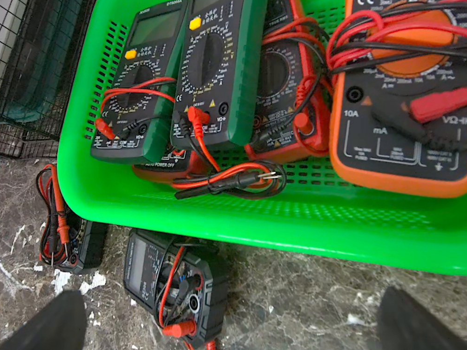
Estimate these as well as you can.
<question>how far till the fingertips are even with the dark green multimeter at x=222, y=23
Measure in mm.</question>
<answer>203</answer>
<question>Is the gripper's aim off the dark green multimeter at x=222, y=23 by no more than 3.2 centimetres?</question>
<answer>nope</answer>
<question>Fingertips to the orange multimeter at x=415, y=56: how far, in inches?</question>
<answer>6.1</answer>
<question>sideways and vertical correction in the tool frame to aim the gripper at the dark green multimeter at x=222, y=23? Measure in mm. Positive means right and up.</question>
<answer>(-8, 46)</answer>
